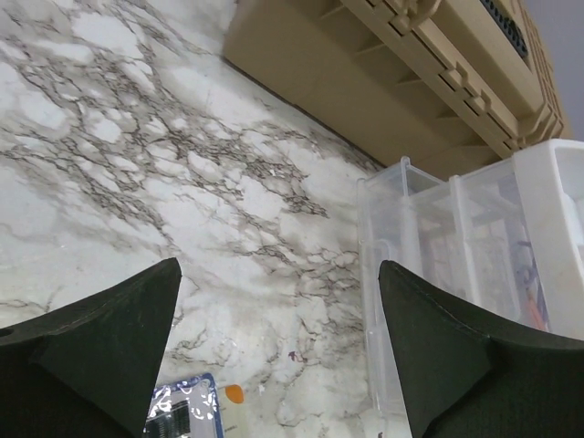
i need the depth for point (68, 90)
I need it in cm. Reply in plain English.
Answer: Roughly 28.8 centimetres from the viewpoint.
Determine the distance from point (152, 141) to point (474, 79). I need it in cm. Reply in plain English.
Answer: About 32.2 centimetres, straight-line.
checking depth order, point (119, 81) or point (273, 245) nearer the camera? Reply in plain English.
Answer: Looks like point (119, 81).
Which is at less depth: point (474, 79) or point (54, 166)? Reply in plain English.
Answer: Should be point (54, 166).
